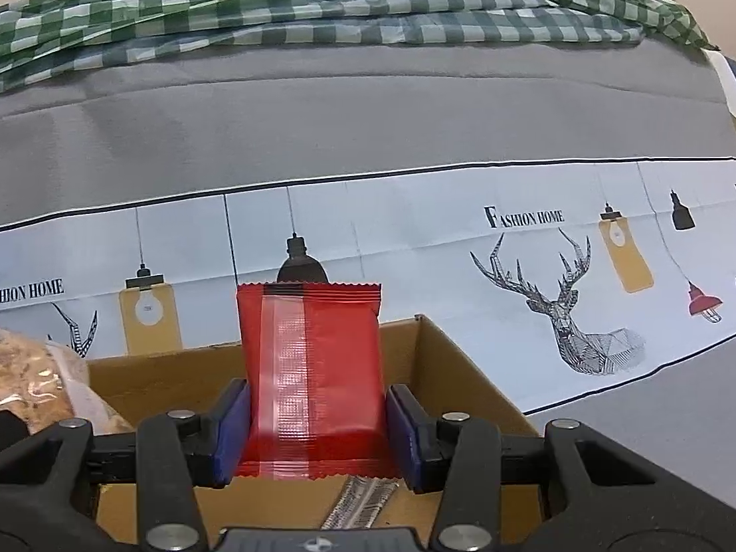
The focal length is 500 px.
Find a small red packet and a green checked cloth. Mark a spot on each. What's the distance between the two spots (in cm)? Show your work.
Small red packet: pixel (311, 337), depth ≈ 16.0 cm
Green checked cloth: pixel (123, 19), depth ≈ 48.5 cm
Gap in the image plane ≈ 38.7 cm
Depth gap = 48.5 - 16.0 = 32.5 cm
Straight-line distance = √(gap in the image plane² + depth gap²) = √(38.7² + 32.5²) = 50.5 cm
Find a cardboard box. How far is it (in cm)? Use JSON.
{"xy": [418, 355], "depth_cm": 37.1}
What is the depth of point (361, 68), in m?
0.565
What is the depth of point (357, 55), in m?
0.564
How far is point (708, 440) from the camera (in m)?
0.356
